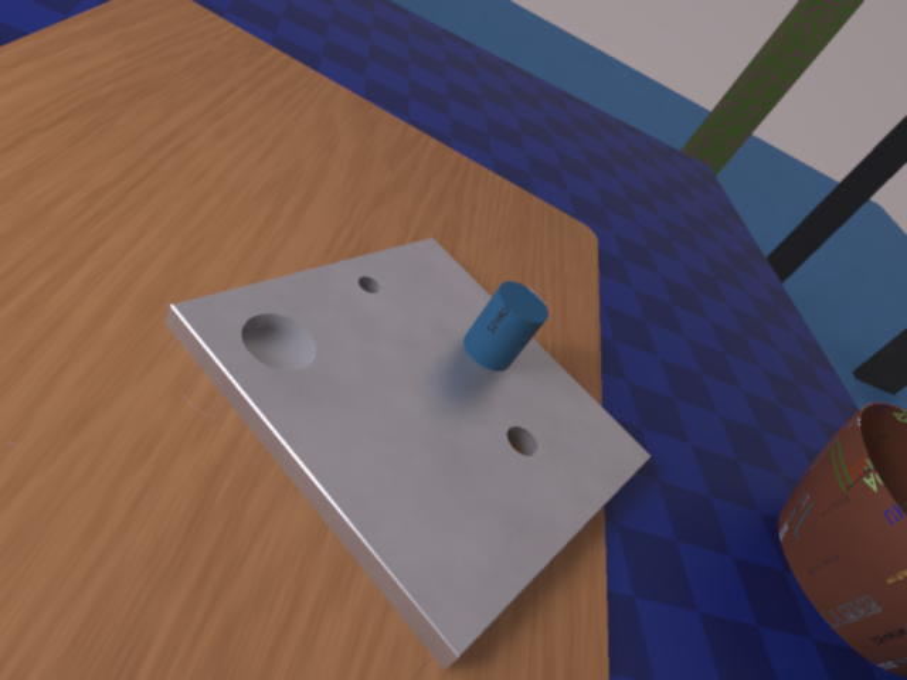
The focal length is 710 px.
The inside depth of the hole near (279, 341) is 1.0 cm.
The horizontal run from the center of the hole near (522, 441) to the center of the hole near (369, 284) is 12.0 cm.
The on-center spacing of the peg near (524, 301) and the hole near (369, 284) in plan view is 7.6 cm.
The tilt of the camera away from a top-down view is 54°.
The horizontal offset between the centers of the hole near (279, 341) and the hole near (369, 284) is 7.8 cm.
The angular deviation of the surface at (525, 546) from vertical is 90°.
